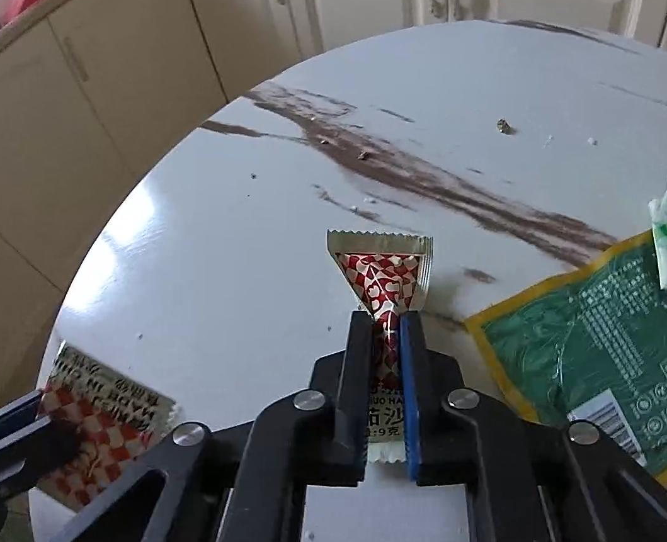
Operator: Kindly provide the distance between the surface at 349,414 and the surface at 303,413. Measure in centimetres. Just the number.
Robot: 0.9
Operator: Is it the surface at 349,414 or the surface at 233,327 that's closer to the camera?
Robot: surface at 349,414
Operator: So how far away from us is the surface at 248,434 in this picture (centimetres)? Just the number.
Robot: 8.0
